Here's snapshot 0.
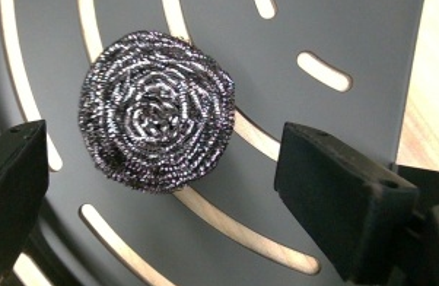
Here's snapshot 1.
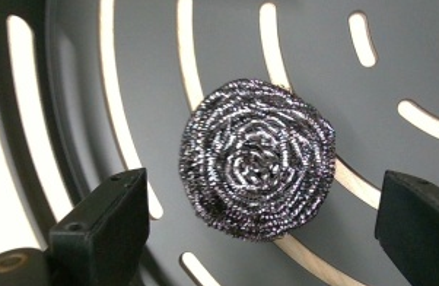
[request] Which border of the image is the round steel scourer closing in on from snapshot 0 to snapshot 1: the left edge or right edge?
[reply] right edge
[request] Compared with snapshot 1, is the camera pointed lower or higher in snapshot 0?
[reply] lower
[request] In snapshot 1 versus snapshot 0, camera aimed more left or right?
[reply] left
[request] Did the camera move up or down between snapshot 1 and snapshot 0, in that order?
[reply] down
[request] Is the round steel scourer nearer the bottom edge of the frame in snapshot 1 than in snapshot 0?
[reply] yes
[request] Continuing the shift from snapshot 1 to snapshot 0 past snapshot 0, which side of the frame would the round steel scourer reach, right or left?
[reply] left
